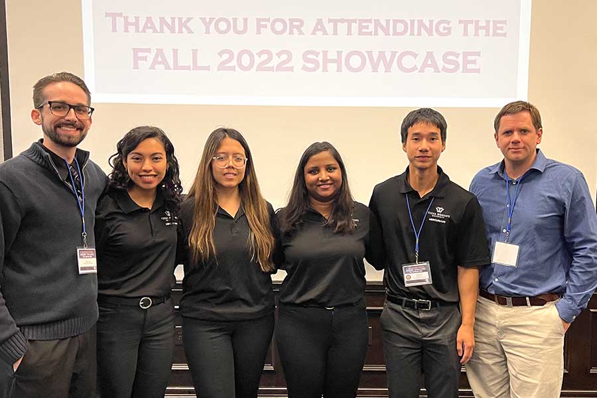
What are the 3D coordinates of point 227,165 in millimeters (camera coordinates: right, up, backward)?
(-300, 142, -1843)

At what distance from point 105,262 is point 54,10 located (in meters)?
1.91

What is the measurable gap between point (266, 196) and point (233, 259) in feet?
3.59

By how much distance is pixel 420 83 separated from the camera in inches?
108

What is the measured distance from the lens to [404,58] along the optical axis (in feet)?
8.93

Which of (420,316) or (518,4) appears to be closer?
(420,316)

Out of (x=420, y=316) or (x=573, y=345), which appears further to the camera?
(x=573, y=345)

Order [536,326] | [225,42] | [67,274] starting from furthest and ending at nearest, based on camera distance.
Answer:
[225,42], [536,326], [67,274]

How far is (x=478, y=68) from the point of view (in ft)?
8.93

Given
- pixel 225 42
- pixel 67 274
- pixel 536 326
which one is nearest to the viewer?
pixel 67 274

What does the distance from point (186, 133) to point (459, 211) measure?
1.77 meters

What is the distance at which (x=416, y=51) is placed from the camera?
2.71 m

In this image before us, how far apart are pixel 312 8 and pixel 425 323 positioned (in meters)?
1.97

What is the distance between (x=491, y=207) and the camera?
1.93 m

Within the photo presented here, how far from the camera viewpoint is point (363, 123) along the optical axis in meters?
2.80

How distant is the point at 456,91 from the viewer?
2748mm

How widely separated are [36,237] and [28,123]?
168 cm

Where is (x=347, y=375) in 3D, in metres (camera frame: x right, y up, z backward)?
(0.21, -0.76, -1.87)

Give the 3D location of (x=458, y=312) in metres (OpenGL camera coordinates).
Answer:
(0.70, -0.50, -1.91)

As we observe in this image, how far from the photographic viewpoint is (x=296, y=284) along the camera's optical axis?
6.15 feet

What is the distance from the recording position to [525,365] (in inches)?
72.8

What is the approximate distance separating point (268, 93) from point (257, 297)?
1.43 m

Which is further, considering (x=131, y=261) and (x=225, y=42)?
(x=225, y=42)
